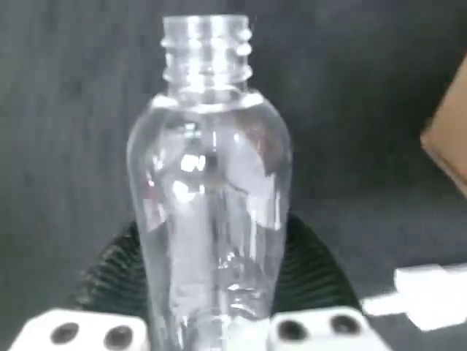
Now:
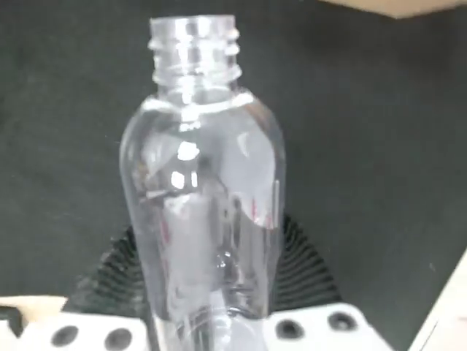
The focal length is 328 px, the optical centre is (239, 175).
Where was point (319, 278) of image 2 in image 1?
on the gripper
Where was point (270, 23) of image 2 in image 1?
out of view
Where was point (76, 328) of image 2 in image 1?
on the gripper
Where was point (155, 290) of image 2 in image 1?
moved
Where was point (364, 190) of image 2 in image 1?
out of view
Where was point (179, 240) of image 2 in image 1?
moved
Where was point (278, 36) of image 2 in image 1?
out of view
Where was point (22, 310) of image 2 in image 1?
out of view
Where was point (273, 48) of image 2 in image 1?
out of view
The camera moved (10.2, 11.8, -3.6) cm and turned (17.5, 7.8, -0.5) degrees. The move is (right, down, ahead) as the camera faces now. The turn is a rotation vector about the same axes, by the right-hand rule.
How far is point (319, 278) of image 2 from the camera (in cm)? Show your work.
Match in image 1: it moves with the camera, so can't triangulate
Depth ≈ 9.2 cm
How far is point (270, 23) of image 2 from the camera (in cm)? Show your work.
Match in image 1: out of view, so can't triangulate
Depth ≈ 16.0 cm
